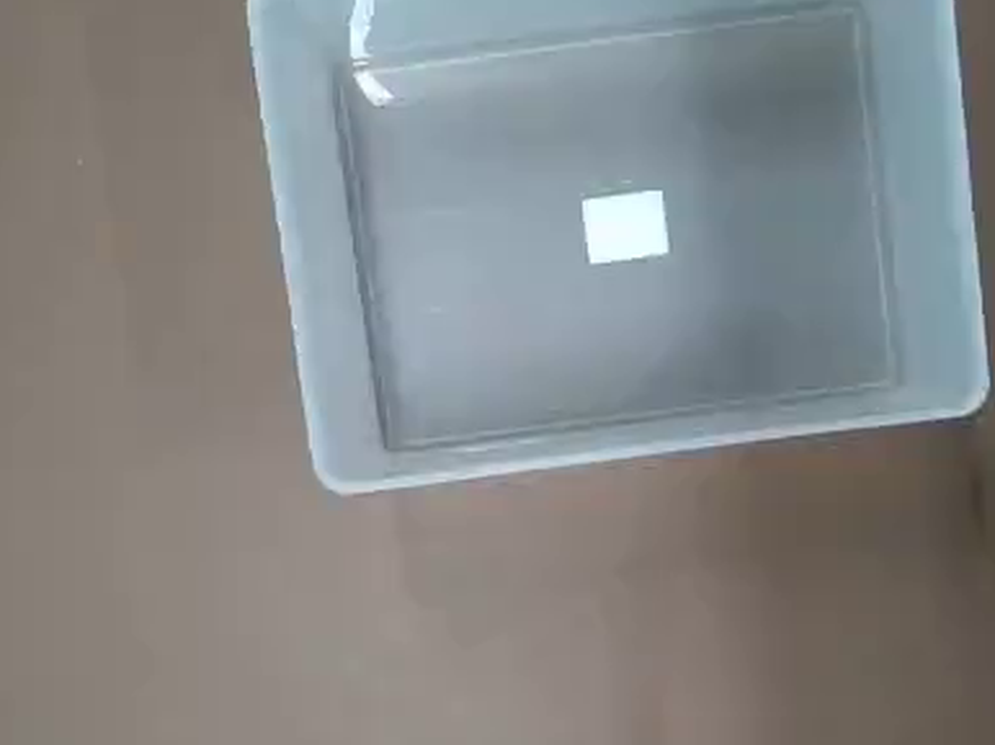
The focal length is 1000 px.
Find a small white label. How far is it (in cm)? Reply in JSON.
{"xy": [627, 230], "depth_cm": 56.7}
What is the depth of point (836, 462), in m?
0.57
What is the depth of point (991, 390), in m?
0.57
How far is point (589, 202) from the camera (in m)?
0.57
